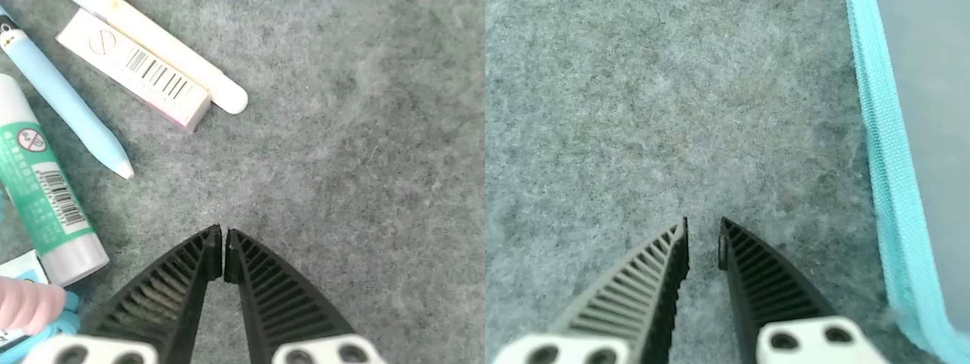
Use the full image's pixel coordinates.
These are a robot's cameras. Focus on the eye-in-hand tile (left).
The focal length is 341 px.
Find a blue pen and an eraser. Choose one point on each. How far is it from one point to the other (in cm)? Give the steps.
Blue pen: at (68, 107), depth ≈ 13.2 cm
Eraser: at (132, 66), depth ≈ 12.7 cm
Offset in the image plane ≈ 3.0 cm
Depth offset = 13.2 − 12.7 = 0.5 cm
Distance = √(offset in the image plane² + depth offset²) = √(3.0² + 0.5²) = 3.0 cm
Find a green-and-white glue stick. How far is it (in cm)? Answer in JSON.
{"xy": [42, 194], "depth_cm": 12.0}
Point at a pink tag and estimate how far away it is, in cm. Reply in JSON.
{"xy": [26, 304], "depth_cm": 10.1}
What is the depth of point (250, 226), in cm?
13.5
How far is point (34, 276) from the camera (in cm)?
12.9
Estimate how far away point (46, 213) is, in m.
0.118
